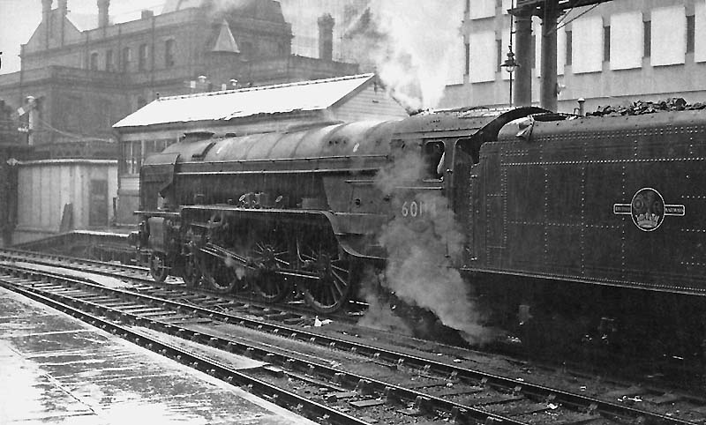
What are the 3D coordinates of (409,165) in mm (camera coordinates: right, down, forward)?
(711, -590, 10734)

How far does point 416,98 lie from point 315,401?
11.9m

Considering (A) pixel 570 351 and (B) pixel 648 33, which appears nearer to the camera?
(A) pixel 570 351

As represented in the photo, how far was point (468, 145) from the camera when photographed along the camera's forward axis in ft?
32.6

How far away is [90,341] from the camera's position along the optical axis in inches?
401

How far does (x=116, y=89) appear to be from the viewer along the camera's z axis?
141 ft

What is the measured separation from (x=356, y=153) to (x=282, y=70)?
87.4 feet

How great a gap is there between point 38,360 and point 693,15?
16120 mm

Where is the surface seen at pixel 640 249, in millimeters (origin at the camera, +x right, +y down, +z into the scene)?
(2606, 332, 7793)

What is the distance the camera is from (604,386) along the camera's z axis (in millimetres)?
7973

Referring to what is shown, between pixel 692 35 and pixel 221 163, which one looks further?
pixel 692 35

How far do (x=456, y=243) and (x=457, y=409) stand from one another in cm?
321

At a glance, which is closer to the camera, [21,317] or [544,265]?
[544,265]

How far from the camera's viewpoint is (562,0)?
13555 mm

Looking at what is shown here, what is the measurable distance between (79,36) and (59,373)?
3582cm

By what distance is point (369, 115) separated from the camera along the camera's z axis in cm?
2412

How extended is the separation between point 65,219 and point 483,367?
26552 millimetres

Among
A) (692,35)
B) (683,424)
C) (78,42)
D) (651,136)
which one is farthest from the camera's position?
(78,42)

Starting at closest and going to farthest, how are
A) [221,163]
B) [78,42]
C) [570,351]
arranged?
1. [570,351]
2. [221,163]
3. [78,42]

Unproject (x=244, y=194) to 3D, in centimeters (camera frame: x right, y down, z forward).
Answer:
(-190, -32, 1496)

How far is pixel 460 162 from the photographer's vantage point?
32.6 feet

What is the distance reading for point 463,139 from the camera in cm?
992

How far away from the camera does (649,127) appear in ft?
25.5
